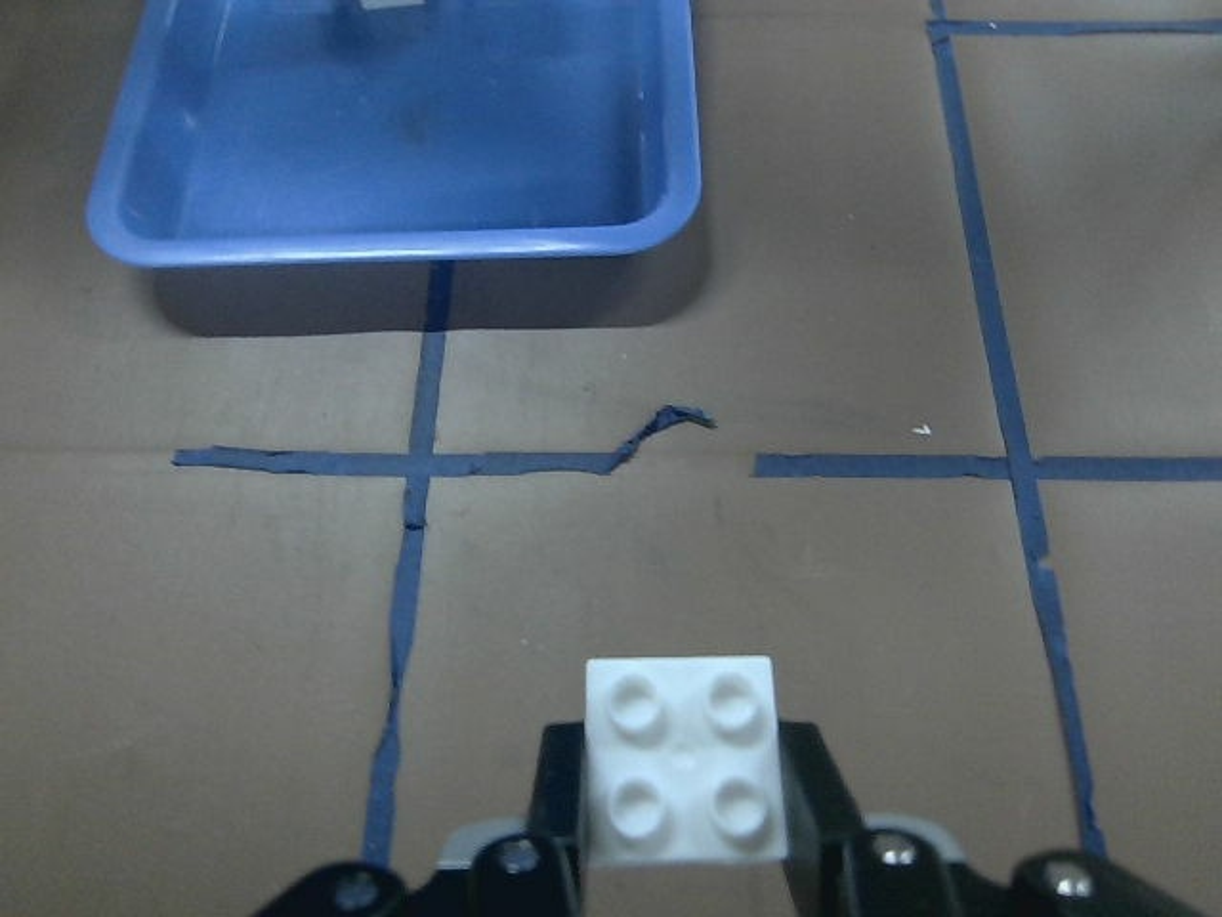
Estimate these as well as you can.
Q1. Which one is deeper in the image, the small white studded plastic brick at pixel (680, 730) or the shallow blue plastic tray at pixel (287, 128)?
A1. shallow blue plastic tray

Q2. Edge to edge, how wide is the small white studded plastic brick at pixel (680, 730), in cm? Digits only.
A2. 3.1

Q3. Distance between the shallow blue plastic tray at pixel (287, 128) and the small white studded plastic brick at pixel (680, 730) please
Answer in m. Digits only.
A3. 0.393

